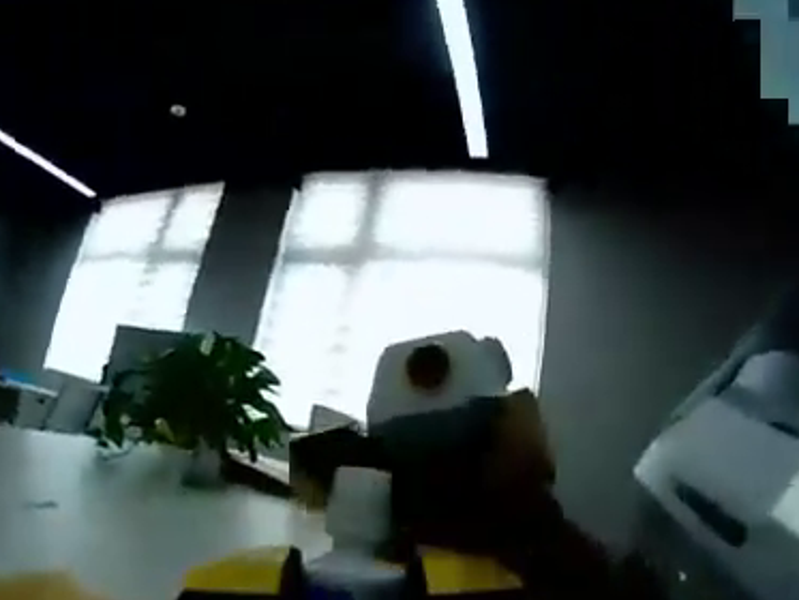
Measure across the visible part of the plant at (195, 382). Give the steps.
Actual size ≈ 26.2 cm
Edges: (188, 448), (200, 337)
Size in the image = √((200 - 188)² + (448 - 337)²) = 112 px
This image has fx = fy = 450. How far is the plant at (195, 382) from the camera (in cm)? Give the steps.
Depth = focal length · actual size / size in the image = 450 · 26.2 / 112 = 105.3 cm
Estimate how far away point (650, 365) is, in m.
2.20
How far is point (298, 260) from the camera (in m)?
3.27
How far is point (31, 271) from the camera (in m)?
4.22
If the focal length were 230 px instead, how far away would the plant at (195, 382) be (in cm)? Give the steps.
Depth = focal length · actual size / size in the image = 230 · 26.2 / 112 = 53.8 cm
